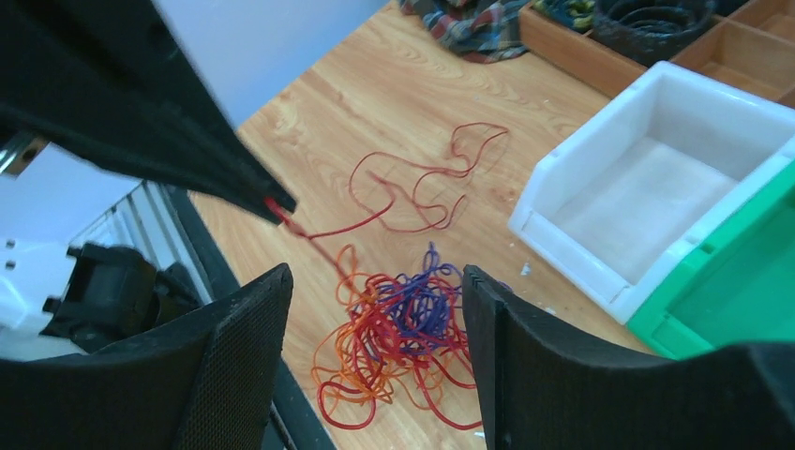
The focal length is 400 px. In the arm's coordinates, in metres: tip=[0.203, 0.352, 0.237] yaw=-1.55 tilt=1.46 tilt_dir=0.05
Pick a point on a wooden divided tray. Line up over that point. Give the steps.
Wooden divided tray: at (741, 53)
Where the gripper would land: (475, 393)
Error right in the picture: about 0.283 m
Error up in the picture: about 0.267 m
Picture right, in the arm's axes = (cos(yaw), sin(yaw)) = (cos(-1.55), sin(-1.55)) = (0.021, -1.000)
Picture up, in the arm's axes = (-sin(yaw), cos(yaw)) = (1.000, 0.021)
Move = error right * picture right + error up * picture up = 0.283 * (0.021, -1.000) + 0.267 * (1.000, 0.021) = (0.273, -0.277) m
Goal = tip + move = (0.203, 0.352) + (0.273, -0.277) = (0.476, 0.075) m
Distance to move = sqrt(0.273^2 + (-0.277)^2) = 0.389 m
Lined up already (within 0.02 m)? 0.389 >= 0.02, so no
